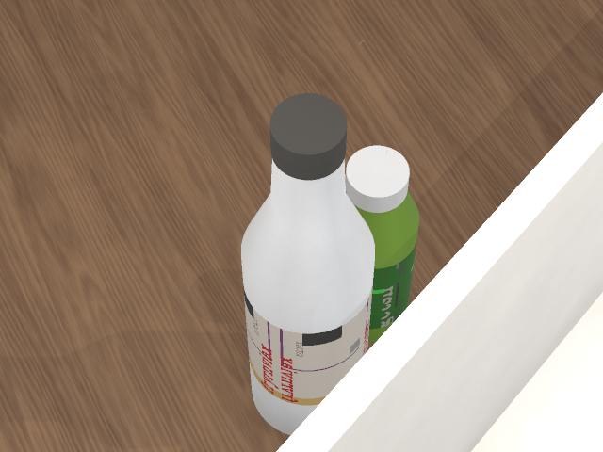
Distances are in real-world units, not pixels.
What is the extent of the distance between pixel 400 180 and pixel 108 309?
0.201m

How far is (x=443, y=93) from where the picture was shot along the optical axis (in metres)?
0.817

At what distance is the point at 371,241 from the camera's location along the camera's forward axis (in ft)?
1.938

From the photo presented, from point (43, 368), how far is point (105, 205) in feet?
0.355

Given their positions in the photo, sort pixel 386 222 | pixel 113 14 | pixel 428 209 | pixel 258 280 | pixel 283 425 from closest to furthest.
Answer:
pixel 258 280 < pixel 386 222 < pixel 283 425 < pixel 428 209 < pixel 113 14

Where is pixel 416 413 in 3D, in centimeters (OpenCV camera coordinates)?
(4.6, 7.5, 53.3)

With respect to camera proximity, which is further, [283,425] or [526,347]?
[283,425]

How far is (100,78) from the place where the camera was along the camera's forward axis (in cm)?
82.5

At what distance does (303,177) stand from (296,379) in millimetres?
148

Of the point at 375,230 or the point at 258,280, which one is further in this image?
the point at 375,230

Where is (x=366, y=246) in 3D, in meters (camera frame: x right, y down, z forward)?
(0.029, 0.009, 0.583)

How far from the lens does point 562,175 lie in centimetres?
51.6

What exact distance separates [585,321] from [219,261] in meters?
0.206

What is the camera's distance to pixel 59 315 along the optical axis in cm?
73.4

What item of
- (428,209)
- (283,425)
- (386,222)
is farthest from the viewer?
(428,209)

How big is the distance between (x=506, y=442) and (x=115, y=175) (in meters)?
0.275

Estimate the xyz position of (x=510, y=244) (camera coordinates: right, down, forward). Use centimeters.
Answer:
(7.8, 0.7, 49.9)

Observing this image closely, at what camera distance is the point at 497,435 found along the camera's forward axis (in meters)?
0.691

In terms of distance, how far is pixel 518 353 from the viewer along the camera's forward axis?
2.092 feet

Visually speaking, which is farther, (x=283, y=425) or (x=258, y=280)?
(x=283, y=425)

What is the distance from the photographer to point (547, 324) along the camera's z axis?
0.657 meters

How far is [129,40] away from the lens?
84.1 centimetres

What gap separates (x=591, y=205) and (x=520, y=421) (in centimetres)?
16.2
